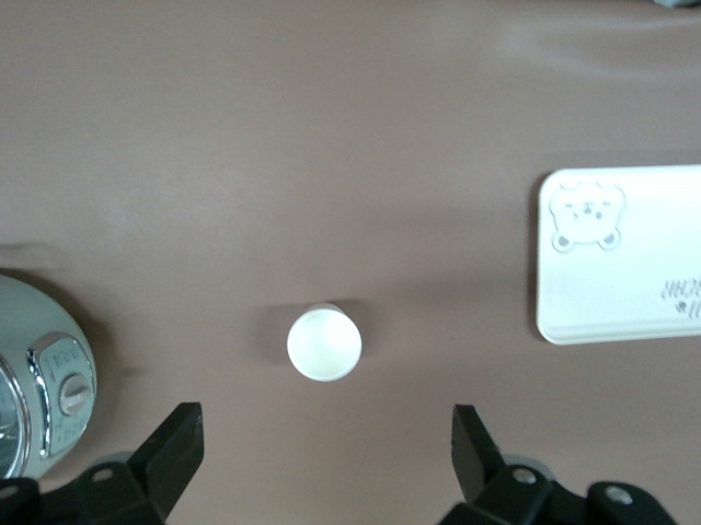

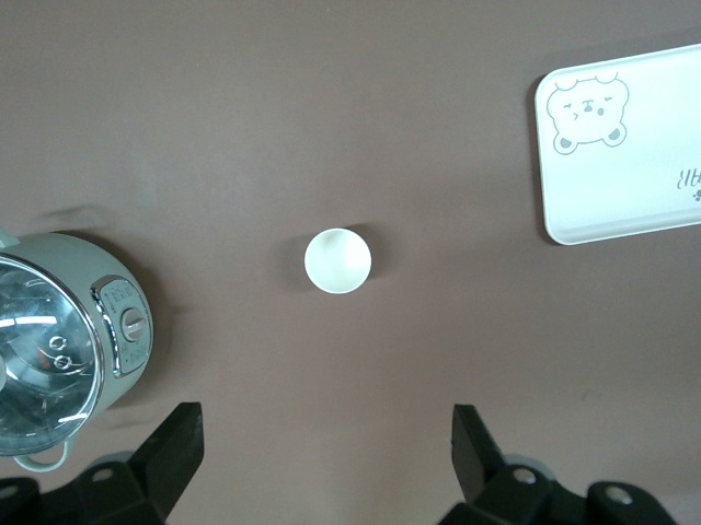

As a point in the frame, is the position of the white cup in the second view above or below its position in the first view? Above
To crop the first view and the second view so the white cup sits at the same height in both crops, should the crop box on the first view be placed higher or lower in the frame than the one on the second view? Lower
